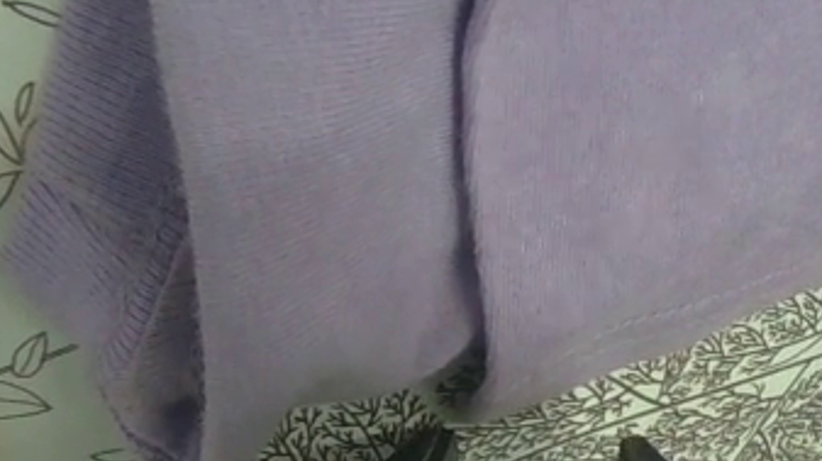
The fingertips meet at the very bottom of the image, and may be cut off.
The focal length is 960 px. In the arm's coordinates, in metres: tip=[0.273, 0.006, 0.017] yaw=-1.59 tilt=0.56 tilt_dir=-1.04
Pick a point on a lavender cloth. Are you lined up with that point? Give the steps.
Lavender cloth: at (818, 10)
Spot straight below the gripper: (502, 420)
Gap right in the picture ~ 0.038 m
Gap up in the picture ~ 0.065 m
Picture right, in the arm's axes = (cos(yaw), sin(yaw)) = (cos(-1.59), sin(-1.59)) = (-0.019, -1.000)
Picture up, in the arm's axes = (-sin(yaw), cos(yaw)) = (1.000, -0.019)
Move = gap right * picture right + gap up * picture up = 0.038 * (-0.019, -1.000) + 0.065 * (1.000, -0.019) = (0.064, -0.039) m
New position = tip + move = (0.273, 0.006) + (0.064, -0.039) = (0.337, -0.033) m
Length of the move = sqrt(0.064**2 + (-0.039)**2) = 0.075 m
Lined up (within 0.02 m)? 0.075 >= 0.02, so no
